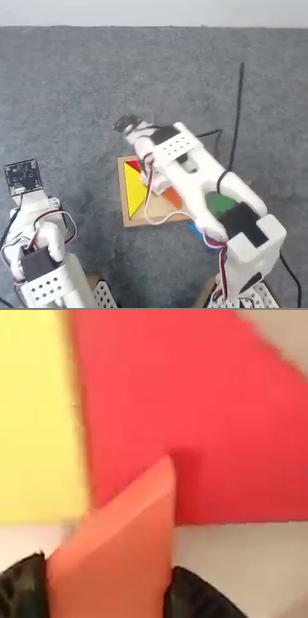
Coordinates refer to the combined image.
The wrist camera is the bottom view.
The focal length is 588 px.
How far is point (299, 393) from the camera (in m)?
0.109
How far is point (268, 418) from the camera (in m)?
0.112
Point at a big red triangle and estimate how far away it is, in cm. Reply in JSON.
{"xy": [200, 397], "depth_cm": 11.0}
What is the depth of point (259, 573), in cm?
13.7
